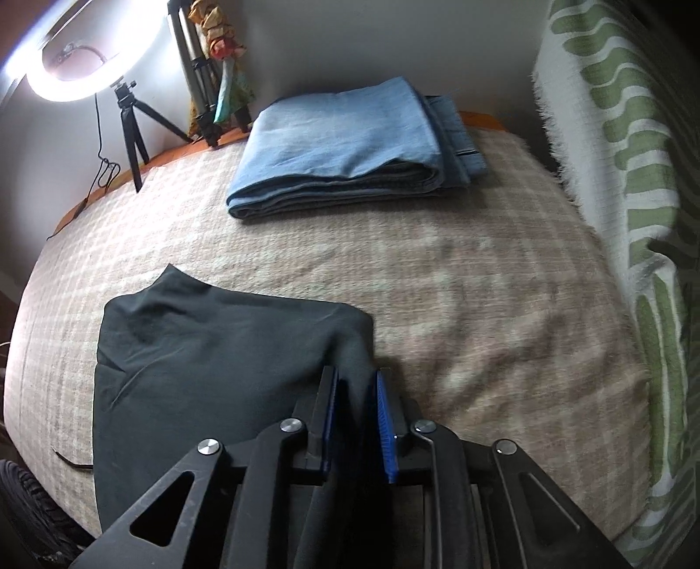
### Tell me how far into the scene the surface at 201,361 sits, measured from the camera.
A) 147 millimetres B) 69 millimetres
A

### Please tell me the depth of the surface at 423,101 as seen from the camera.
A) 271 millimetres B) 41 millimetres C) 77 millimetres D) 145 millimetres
A

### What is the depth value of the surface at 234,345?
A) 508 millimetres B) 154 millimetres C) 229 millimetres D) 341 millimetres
B

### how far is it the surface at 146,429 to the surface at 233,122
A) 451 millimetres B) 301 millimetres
A

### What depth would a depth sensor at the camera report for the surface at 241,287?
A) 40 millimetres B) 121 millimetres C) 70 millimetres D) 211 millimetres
D

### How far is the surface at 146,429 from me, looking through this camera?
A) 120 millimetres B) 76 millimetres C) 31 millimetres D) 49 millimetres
A

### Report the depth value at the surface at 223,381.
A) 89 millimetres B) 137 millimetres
B

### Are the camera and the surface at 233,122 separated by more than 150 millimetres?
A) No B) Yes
B

